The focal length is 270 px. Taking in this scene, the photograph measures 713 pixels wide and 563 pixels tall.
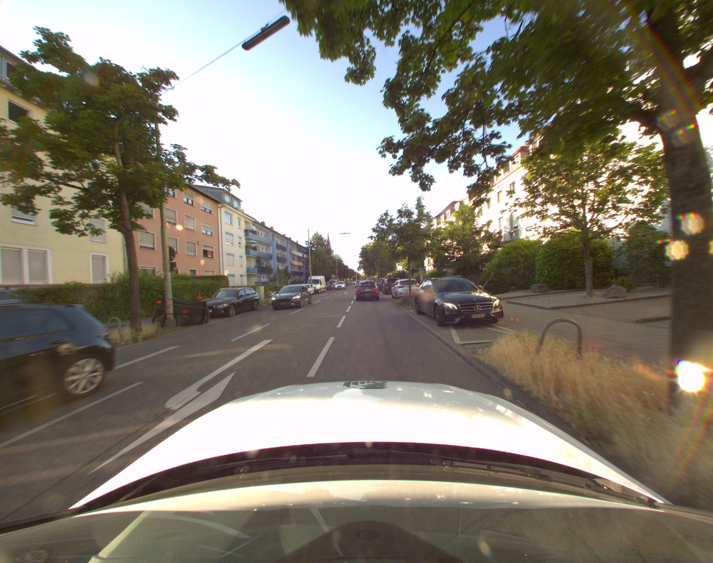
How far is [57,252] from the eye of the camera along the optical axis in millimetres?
16280

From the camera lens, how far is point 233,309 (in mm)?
13717

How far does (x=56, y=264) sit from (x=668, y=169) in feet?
83.4

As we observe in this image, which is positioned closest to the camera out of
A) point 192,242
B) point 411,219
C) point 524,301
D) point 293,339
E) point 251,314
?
point 293,339

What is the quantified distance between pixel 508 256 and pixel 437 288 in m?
12.8

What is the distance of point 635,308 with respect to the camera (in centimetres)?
844

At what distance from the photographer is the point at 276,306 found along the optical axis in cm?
1667

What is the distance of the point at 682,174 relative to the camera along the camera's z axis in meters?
2.39

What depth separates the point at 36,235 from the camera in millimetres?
15282

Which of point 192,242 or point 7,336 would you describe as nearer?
point 7,336

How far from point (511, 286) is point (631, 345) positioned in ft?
53.8

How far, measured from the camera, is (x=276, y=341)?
6.83 meters

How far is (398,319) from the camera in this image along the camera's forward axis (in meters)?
10.1

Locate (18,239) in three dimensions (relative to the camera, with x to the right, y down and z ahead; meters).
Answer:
(-18.63, -2.17, 14.48)

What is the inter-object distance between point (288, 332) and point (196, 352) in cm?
247

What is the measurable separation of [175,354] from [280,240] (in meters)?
60.7

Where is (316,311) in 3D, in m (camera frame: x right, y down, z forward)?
(-2.31, 1.59, 13.76)

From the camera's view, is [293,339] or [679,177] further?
[293,339]

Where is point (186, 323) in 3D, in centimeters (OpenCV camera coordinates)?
(-713, 173, 1083)

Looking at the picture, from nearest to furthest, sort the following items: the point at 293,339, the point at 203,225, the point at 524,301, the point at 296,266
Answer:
the point at 293,339 < the point at 524,301 < the point at 203,225 < the point at 296,266

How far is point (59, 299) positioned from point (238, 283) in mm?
30023

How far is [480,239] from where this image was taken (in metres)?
24.1

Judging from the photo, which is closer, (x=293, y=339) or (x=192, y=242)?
(x=293, y=339)
